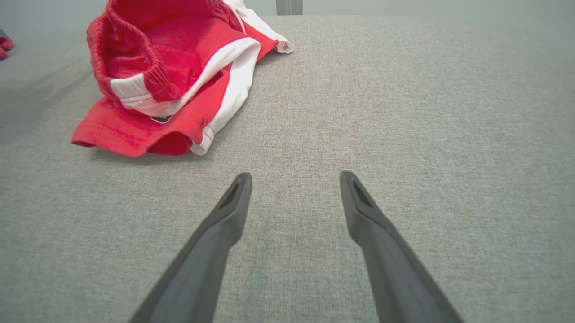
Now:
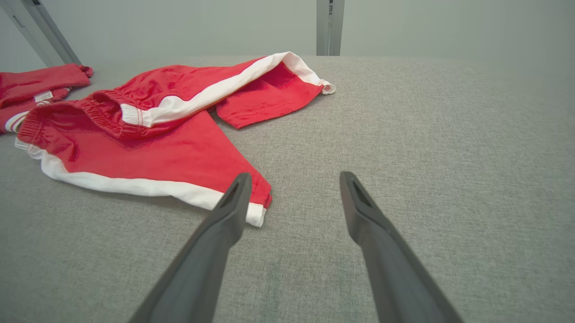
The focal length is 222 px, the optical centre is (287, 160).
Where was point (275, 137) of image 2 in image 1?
hidden
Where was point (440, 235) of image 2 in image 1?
[393, 188]
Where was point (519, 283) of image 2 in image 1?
[479, 234]
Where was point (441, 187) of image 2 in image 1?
[395, 138]
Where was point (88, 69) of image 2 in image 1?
[5, 40]
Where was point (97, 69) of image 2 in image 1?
[17, 41]
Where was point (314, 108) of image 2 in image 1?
[259, 63]
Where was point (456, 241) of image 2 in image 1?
[410, 193]
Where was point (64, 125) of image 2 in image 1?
out of view
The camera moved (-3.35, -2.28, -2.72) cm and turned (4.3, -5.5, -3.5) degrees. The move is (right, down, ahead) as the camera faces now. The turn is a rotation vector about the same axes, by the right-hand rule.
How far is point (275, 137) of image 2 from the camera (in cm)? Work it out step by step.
Same point in image 1: hidden, so can't triangulate
Depth ~ 24.3 cm
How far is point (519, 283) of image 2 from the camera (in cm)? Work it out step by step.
Same point in image 1: (479, 234)
Lens distortion: too large to triangulate
Depth ~ 14.2 cm
